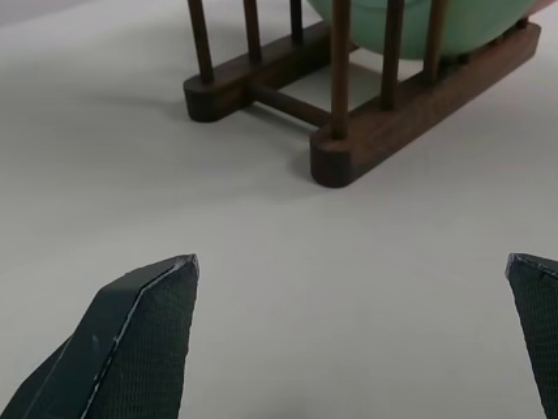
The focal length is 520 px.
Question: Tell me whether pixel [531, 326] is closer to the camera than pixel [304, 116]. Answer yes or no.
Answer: yes

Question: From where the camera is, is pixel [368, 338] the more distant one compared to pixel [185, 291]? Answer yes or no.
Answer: yes

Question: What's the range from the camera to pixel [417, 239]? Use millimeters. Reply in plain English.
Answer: Pixel [417, 239] is at a depth of 210 millimetres.

